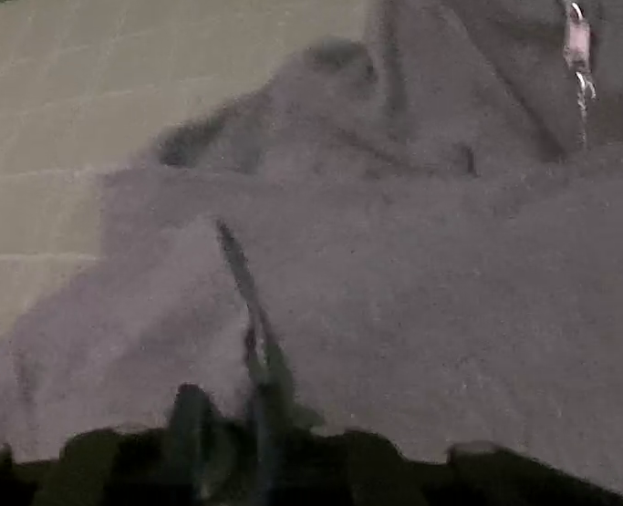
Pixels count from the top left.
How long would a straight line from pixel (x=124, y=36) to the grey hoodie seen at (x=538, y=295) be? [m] 0.268 m
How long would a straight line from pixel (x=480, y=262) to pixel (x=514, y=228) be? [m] 0.016 m
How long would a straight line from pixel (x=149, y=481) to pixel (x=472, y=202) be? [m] 0.145 m
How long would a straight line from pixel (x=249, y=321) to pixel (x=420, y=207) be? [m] 0.064 m
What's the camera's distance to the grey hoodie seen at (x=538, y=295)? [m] 0.180 m
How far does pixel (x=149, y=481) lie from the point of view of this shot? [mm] 86 mm
